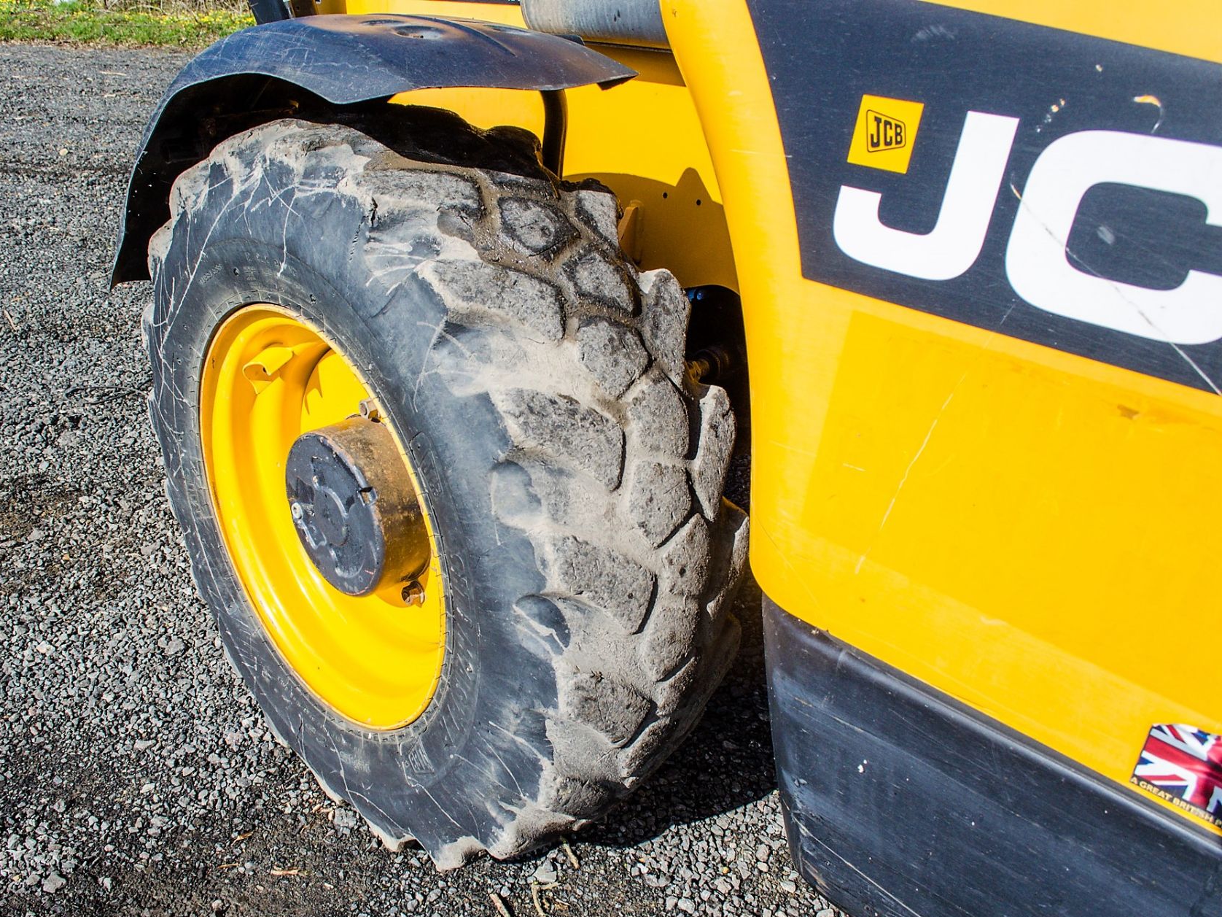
- the tyre sidewall estimated length (feet): 3
